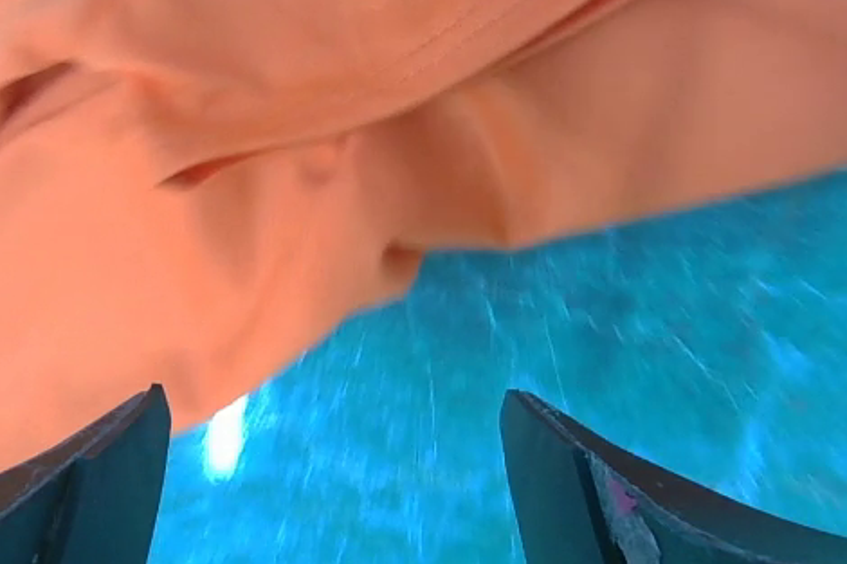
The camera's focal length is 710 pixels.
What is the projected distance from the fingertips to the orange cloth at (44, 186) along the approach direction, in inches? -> about 4.0 inches
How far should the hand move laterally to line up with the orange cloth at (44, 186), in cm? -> left 9.6 centimetres
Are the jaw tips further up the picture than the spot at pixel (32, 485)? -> yes
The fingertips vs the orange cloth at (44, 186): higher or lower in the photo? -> lower
